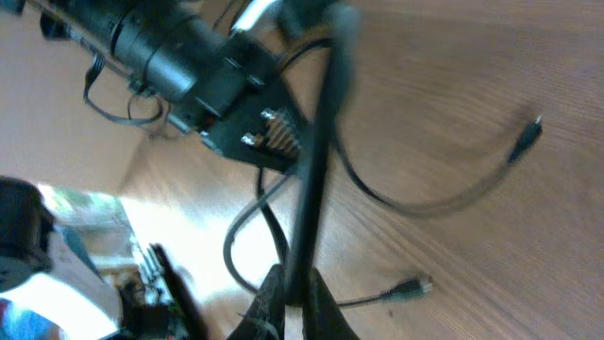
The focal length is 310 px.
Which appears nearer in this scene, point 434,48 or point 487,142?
point 487,142

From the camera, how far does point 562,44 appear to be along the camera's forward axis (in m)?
0.28

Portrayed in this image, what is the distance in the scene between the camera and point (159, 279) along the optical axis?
607mm

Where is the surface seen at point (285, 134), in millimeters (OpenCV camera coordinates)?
(-9, -24, 207)

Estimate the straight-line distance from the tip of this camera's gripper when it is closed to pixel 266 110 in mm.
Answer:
123

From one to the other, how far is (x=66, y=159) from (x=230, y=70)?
2.969 feet

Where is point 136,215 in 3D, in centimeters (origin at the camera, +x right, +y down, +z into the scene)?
(-43.9, 12.5, 82.2)

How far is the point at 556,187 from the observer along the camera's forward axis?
263mm

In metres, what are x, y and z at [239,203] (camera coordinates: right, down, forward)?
(-0.106, 0.060, 0.544)

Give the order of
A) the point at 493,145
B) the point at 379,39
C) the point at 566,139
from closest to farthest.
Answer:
1. the point at 566,139
2. the point at 493,145
3. the point at 379,39

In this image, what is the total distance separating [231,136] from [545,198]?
0.897 feet

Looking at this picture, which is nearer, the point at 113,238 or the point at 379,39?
the point at 379,39

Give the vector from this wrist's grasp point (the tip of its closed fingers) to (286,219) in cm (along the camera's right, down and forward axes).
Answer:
(-1.9, 4.0, 36.5)

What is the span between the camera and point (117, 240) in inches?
96.41

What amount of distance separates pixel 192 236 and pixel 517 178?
555 mm

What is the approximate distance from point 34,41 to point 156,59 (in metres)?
0.78

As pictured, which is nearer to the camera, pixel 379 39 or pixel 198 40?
pixel 198 40

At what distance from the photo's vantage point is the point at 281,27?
0.652ft

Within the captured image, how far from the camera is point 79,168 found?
2.849ft

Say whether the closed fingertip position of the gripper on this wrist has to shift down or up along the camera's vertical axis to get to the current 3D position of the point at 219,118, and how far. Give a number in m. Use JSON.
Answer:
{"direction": "up", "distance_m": 0.065}

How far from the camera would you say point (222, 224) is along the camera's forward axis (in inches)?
22.20

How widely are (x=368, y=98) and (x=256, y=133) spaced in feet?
0.85

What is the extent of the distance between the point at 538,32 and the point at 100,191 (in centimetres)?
107.3

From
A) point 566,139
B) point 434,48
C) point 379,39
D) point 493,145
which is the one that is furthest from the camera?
point 379,39

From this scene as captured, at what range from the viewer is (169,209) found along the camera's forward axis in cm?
70.7

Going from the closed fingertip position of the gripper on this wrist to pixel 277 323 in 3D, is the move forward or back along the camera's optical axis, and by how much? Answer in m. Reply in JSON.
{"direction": "back", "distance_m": 0.033}

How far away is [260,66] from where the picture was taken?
0.558 feet
